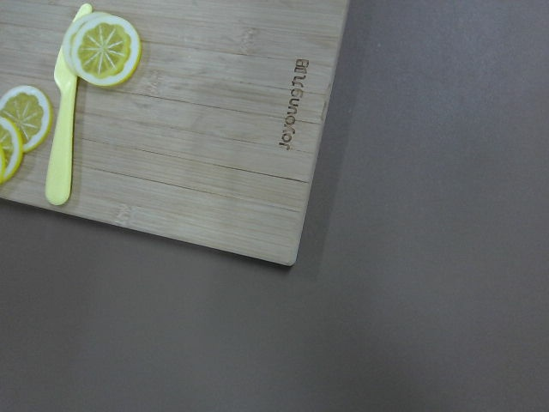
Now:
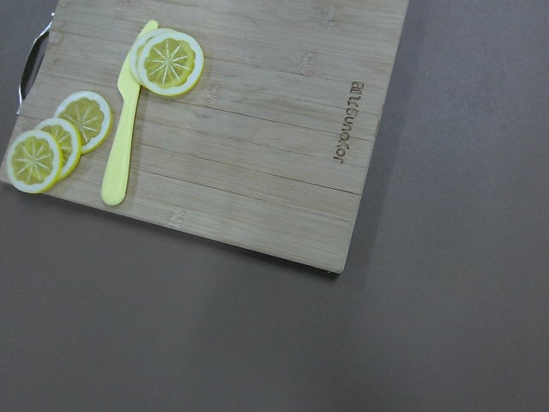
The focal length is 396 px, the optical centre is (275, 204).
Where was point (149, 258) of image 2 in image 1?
[101, 257]
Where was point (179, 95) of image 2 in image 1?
[117, 85]
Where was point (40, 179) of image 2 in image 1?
out of view
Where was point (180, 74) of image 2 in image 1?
[116, 61]
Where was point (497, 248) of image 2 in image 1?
[454, 231]
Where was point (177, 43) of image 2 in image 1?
[111, 28]
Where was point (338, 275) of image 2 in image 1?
[290, 267]
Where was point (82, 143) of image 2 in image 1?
[24, 142]
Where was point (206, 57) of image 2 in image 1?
[143, 41]
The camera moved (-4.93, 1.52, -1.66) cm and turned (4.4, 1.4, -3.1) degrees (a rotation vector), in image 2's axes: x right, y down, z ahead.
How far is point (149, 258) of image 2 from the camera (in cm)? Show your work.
Match in image 1: (101, 257)
Lens distortion: small
Without the rotation = (101, 257) rotated by (-4.4, -1.4, 3.1) degrees = (84, 279)
Disparity in x = 84 − 149 = -65 px
Pixels from centre = 84 − 275 = -191 px
Depth = (focal length × move right − pixels from centre × move ahead) ÷ disparity = (396 × (-4.93) − (-191) × (-1.66)) ÷ (-65) = (-1952.28 − 317.06) ÷ (-65) = -2269.34 ÷ (-65) = 34.9 cm
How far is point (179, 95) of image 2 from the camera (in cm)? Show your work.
Match in image 1: (117, 85)
Lens distortion: small
Without the rotation = (117, 85) rotated by (-4.4, -1.4, 3.1) degrees = (115, 108)
Disparity in x = 115 − 179 = -64 px
Pixels from centre = 115 − 275 = -160 px
Depth = (focal length × move right − pixels from centre × move ahead) ÷ disparity = (396 × (-4.93) − (-160) × (-1.66)) ÷ (-64) = (-1952.28 − 265.6) ÷ (-64) = -2217.88 ÷ (-64) = 34.7 cm
